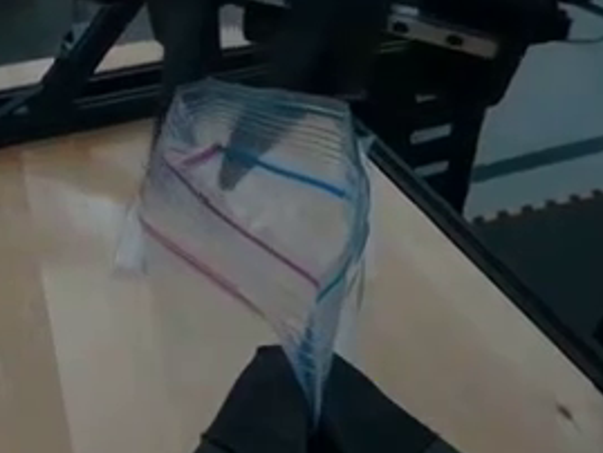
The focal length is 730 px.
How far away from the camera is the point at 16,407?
0.349 metres

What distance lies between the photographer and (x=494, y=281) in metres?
0.429

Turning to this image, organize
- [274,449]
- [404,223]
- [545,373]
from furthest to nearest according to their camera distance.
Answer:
[404,223]
[545,373]
[274,449]

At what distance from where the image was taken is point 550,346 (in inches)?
15.16

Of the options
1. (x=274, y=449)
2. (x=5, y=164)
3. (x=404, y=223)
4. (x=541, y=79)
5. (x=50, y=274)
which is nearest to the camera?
(x=274, y=449)

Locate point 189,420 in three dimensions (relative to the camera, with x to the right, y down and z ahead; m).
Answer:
(-0.054, 0.093, 0.343)

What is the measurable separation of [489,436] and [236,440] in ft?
0.944

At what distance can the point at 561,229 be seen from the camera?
169.9cm

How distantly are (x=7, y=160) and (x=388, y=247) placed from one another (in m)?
0.311

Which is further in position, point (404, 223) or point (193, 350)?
point (404, 223)

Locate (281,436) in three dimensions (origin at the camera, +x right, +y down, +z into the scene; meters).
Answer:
(-0.002, 0.022, 0.075)

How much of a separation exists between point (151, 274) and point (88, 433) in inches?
4.85

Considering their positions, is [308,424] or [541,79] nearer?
[308,424]

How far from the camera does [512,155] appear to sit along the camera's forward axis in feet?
6.584

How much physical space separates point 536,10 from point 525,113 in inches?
80.82

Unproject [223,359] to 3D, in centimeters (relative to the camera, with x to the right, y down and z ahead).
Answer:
(-4.2, 7.0, 37.7)

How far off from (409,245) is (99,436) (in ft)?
0.726

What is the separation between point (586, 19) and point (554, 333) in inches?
107.05

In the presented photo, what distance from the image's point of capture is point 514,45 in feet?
0.856

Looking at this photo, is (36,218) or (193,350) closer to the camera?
(193,350)

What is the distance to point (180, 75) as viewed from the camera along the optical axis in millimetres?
250

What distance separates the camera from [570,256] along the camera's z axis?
1.616 metres

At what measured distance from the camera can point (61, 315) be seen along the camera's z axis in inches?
16.04
